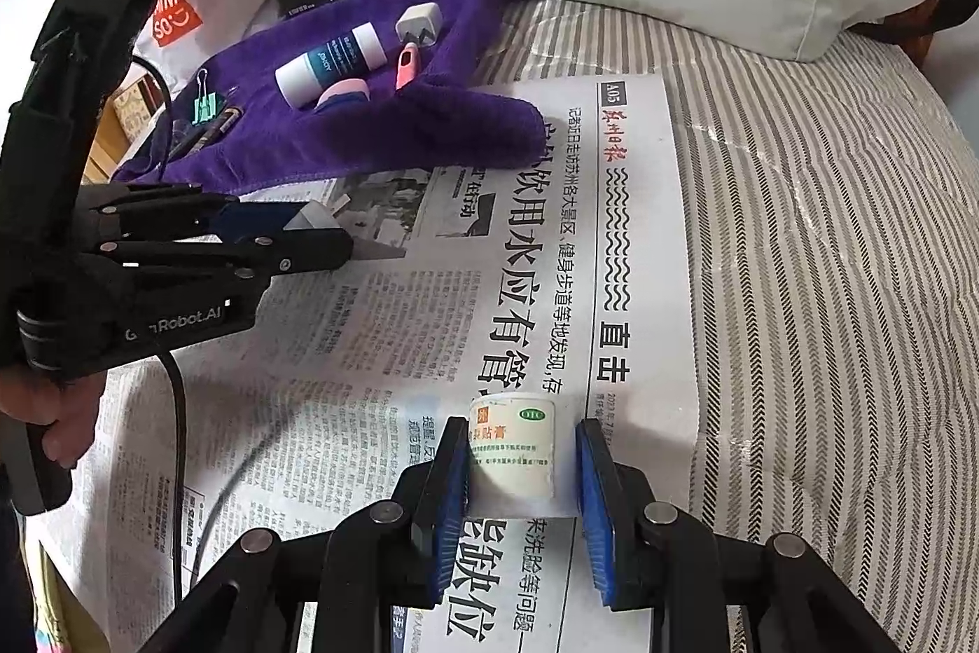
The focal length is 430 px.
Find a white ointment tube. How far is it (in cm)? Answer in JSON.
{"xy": [513, 447], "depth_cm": 10.1}
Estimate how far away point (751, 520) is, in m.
0.111
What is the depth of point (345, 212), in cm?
20.0
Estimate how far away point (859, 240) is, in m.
0.150
